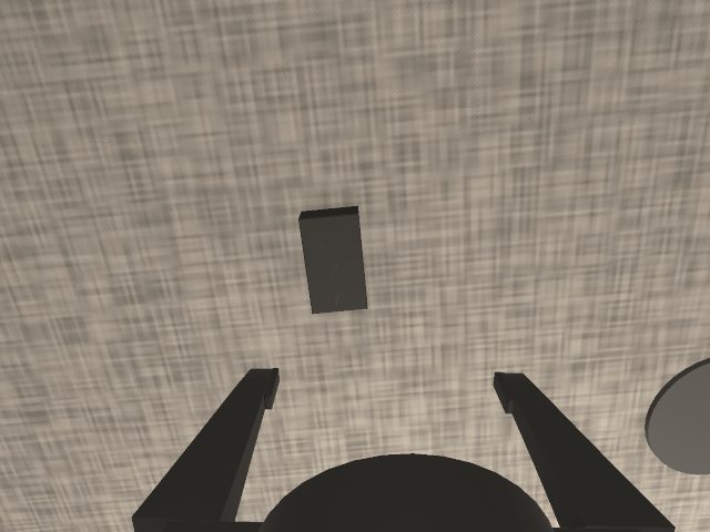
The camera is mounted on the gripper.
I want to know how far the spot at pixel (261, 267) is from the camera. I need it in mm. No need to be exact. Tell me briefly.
271 millimeters.

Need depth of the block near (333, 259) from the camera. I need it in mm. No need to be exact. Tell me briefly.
Estimated at 251 millimeters.

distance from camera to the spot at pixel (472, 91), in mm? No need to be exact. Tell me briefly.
238 millimeters.

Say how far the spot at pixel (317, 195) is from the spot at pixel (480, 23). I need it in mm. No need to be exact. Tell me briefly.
About 119 millimeters.

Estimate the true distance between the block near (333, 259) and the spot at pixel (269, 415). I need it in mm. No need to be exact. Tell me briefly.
That's roughly 126 millimeters.

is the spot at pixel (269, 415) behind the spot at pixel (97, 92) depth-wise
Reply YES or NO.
YES

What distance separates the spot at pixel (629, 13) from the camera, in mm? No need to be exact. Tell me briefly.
I'd say 226 millimeters.

